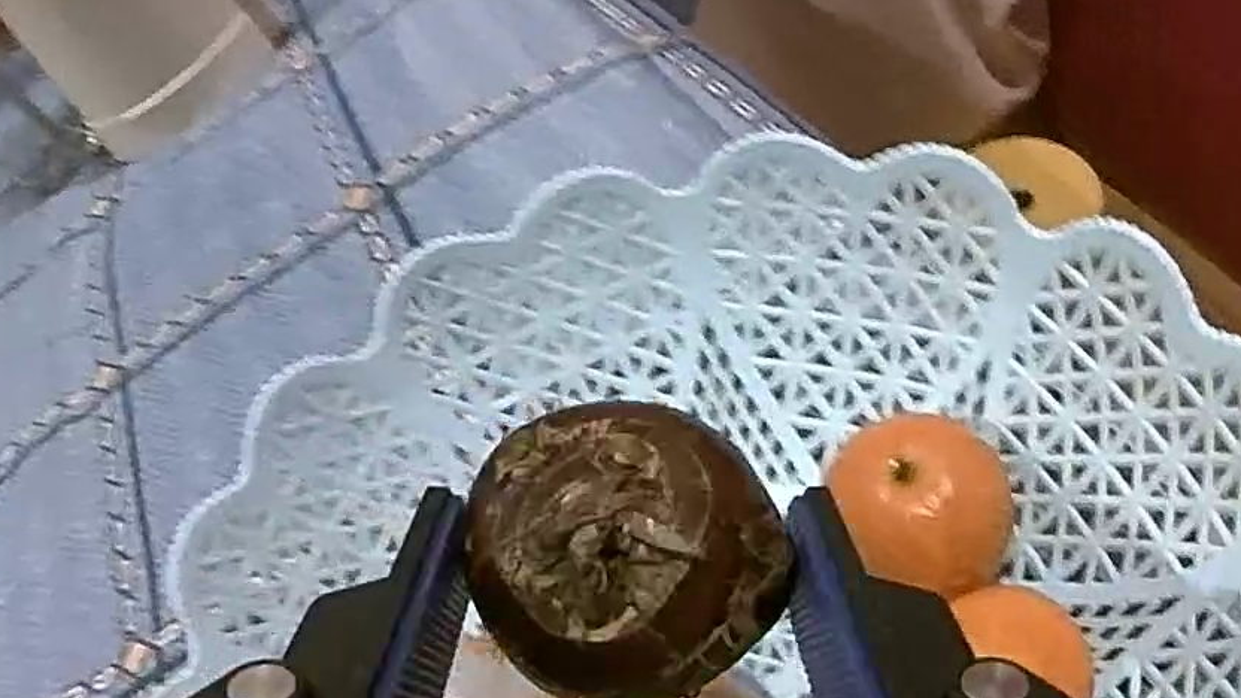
If the centre marker had to be moved to sit on the orange-yellow fruit at column 1006, row 622, should the marker go left or right?
right
Suppose the picture is reflected across a vertical line. Would the orange-yellow fruit at column 1006, row 622 then sit to the right or left of the brown wrinkled fruit at column 625, row 542?
left
